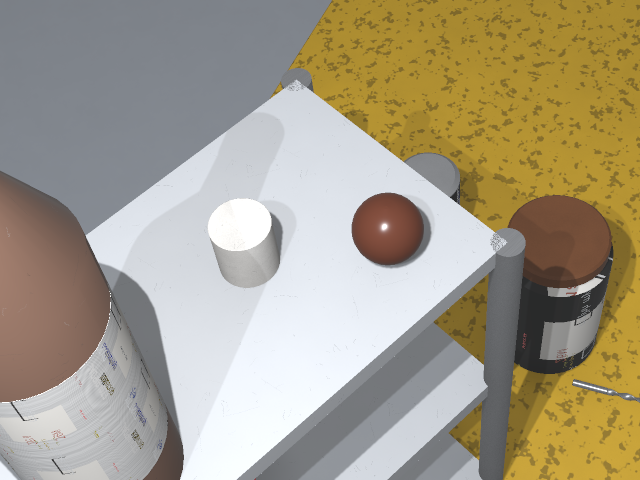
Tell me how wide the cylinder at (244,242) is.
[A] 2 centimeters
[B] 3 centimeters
B
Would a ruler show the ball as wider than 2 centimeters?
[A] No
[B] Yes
B
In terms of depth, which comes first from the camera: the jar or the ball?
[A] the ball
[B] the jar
A
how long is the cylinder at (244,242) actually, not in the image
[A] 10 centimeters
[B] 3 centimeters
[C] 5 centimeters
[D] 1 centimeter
C
